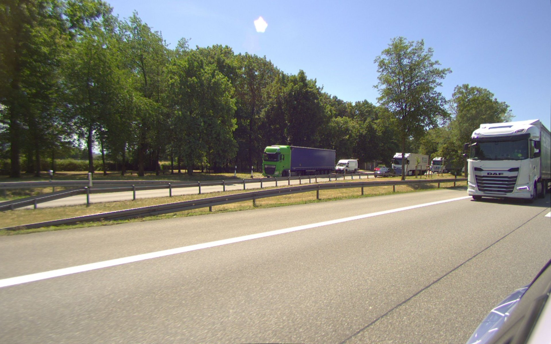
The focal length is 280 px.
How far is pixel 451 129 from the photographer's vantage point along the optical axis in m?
51.4

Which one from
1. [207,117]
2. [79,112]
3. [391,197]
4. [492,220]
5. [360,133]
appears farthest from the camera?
[360,133]

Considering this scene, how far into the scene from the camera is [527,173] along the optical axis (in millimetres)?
12736

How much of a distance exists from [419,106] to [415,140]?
320 centimetres

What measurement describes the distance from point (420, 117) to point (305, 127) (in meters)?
20.6

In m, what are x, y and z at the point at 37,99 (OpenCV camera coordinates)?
(-21.40, -6.05, 26.02)

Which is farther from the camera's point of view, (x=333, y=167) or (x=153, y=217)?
(x=333, y=167)

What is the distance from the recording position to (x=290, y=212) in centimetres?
946

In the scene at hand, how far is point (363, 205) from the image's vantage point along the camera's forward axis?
1135 cm

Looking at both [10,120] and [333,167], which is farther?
[333,167]

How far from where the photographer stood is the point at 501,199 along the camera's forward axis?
13706 mm

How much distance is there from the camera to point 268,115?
4503 centimetres

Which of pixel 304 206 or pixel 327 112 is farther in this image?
pixel 327 112

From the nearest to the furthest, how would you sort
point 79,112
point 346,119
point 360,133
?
point 79,112
point 346,119
point 360,133

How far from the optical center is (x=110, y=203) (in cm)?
1210

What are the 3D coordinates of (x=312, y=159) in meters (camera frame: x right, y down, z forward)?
(5.76, -1.18, 39.87)

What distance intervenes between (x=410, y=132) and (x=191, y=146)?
71.7 ft

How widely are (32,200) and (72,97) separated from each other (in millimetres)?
15951

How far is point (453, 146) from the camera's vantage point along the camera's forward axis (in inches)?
2321

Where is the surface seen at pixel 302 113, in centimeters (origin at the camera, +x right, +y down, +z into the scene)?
(486, -843, 4530)

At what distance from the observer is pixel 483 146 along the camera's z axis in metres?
15.2

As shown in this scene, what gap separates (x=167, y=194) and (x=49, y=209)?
5.53 metres

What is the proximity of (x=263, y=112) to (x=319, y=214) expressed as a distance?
3768cm
